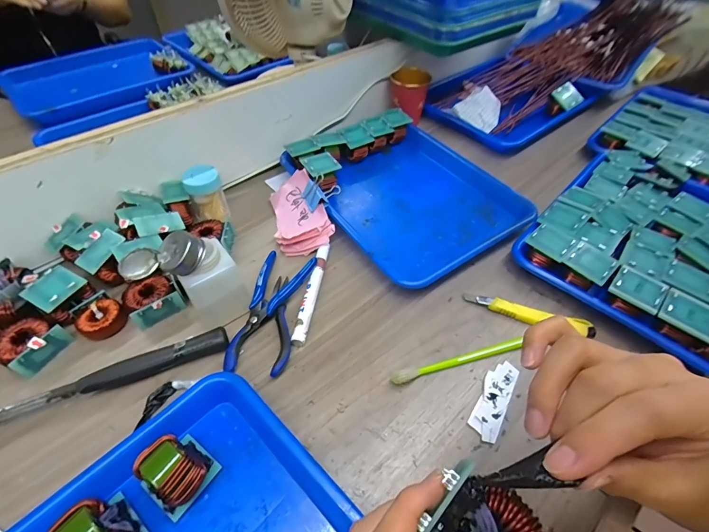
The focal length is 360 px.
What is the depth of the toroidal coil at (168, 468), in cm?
27.9
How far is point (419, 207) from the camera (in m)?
0.502
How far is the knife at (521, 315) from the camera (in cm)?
40.1
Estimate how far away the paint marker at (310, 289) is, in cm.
41.6
